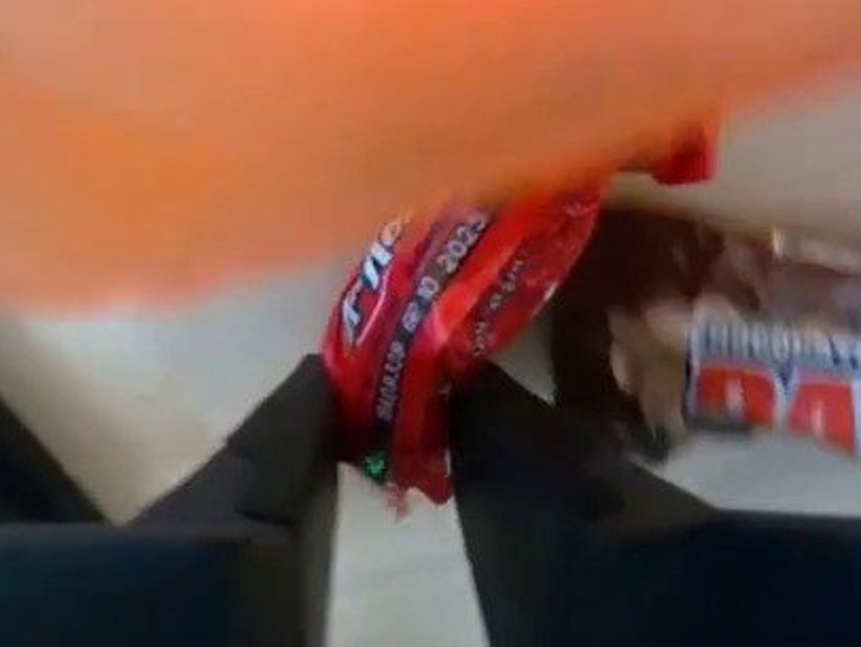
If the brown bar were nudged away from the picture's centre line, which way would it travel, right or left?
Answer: right
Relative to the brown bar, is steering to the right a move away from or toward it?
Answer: toward
